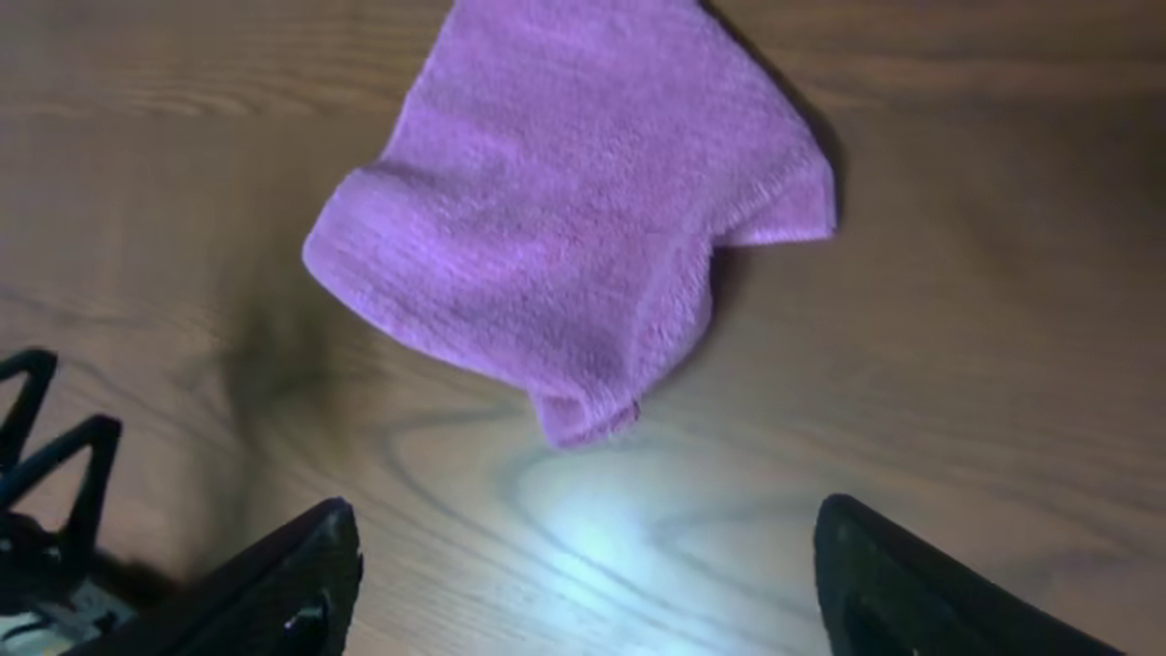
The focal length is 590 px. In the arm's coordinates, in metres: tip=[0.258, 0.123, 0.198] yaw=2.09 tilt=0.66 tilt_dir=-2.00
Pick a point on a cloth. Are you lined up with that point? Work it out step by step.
Cloth: pixel (602, 152)
Going straight down, the gripper lands at: (759, 436)
Error right in the picture ~ -0.081 m
Error up in the picture ~ 0.155 m
Picture right, in the arm's axes = (cos(yaw), sin(yaw)) = (cos(2.09), sin(2.09)) = (-0.496, 0.868)
Picture up, in the arm's axes = (-sin(yaw), cos(yaw)) = (-0.868, -0.496)
Move = error right * picture right + error up * picture up = -0.081 * (-0.496, 0.868) + 0.155 * (-0.868, -0.496) = (-0.094, -0.147) m
Target = tip + move = (0.258, 0.123) + (-0.094, -0.147) = (0.164, -0.024) m
Distance to move = sqrt((-0.094)**2 + (-0.147)**2) = 0.174 m
Lined up (within 0.02 m)? 0.174 >= 0.02, so no
